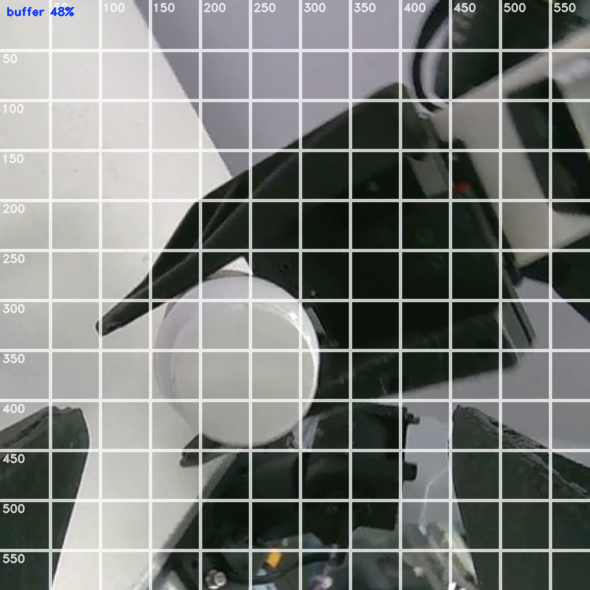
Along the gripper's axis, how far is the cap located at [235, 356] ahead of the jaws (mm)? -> The axial distance from the jaws to the cap located at [235, 356] is 20 mm.
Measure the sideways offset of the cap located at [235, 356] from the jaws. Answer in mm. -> Centering the tool tip on the cap located at [235, 356] calls for a sideways translation of 7 mm to the left.
